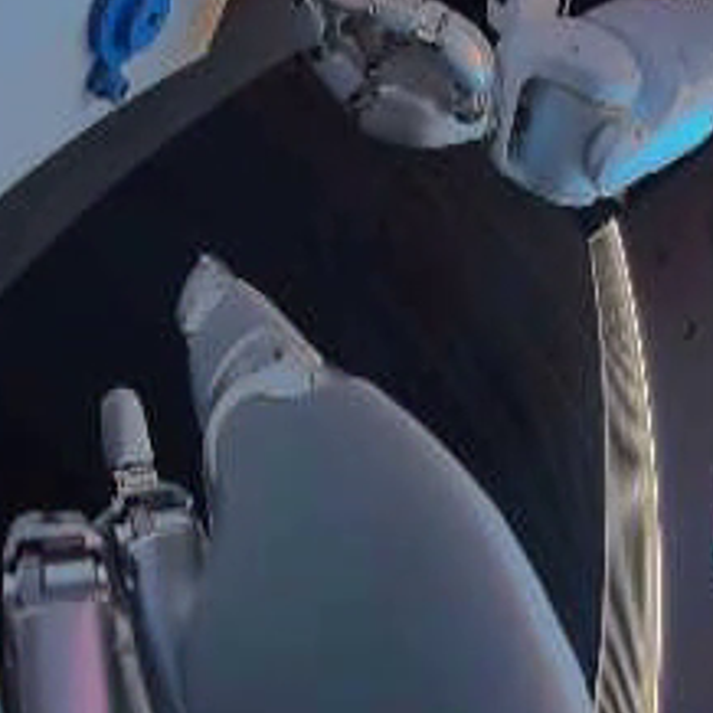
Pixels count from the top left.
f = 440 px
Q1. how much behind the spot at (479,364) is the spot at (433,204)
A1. ~0.21 m

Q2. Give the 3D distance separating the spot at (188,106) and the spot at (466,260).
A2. ~1.13 m

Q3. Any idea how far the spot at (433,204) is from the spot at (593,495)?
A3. ~0.94 m

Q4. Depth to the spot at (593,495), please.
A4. ~1.41 m

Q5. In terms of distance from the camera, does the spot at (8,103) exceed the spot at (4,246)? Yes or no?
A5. No

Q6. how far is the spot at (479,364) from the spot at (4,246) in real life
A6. ~1.16 m

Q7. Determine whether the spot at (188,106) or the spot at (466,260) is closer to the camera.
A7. The spot at (188,106)

